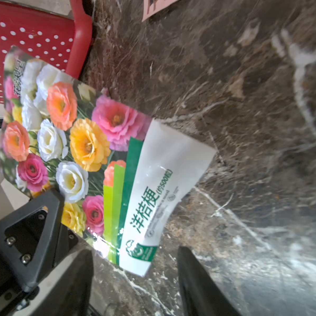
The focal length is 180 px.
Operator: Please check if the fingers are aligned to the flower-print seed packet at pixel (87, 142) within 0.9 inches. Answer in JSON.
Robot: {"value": false}
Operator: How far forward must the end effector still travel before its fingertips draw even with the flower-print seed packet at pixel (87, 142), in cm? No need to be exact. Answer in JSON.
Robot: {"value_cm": 5}
